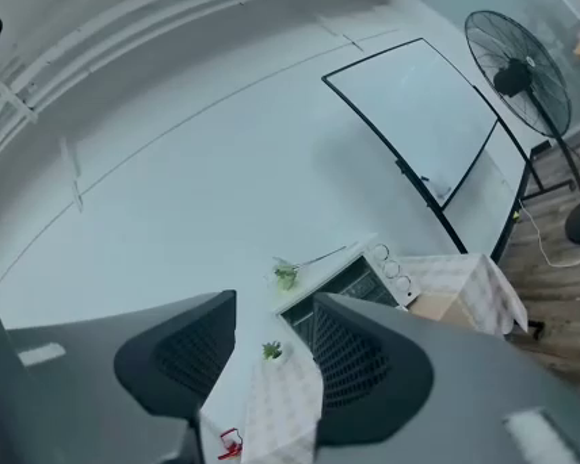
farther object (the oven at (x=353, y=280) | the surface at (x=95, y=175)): surface at (x=95, y=175)
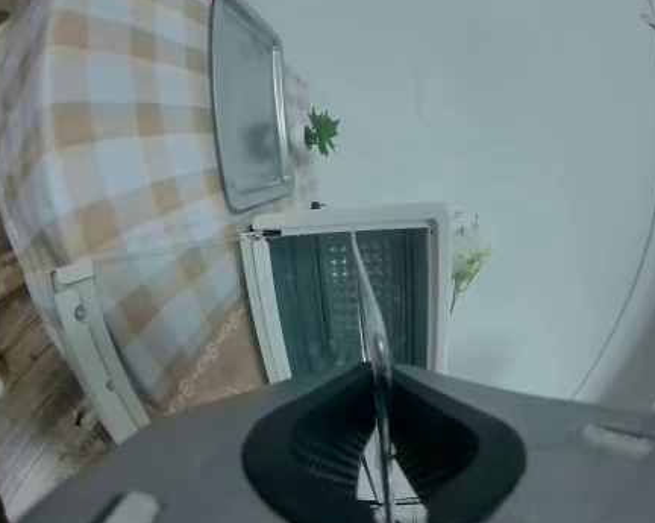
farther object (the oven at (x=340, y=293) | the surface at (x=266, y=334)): oven at (x=340, y=293)
